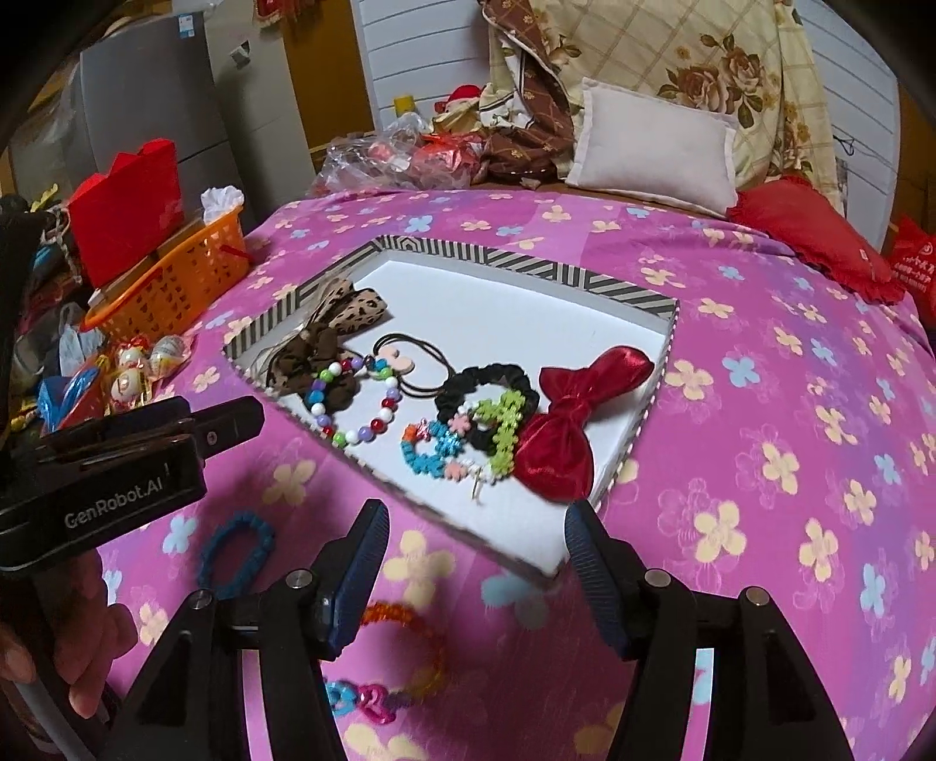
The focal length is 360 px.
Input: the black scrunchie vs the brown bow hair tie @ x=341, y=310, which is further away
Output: The brown bow hair tie.
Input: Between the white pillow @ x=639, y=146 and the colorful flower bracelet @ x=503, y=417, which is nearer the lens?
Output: The colorful flower bracelet.
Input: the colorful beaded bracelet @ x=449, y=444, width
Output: Approx. 0.03 meters.
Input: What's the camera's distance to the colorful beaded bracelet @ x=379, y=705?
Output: Approx. 0.13 meters.
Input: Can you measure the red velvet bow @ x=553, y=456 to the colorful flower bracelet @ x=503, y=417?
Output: Approx. 0.03 meters.
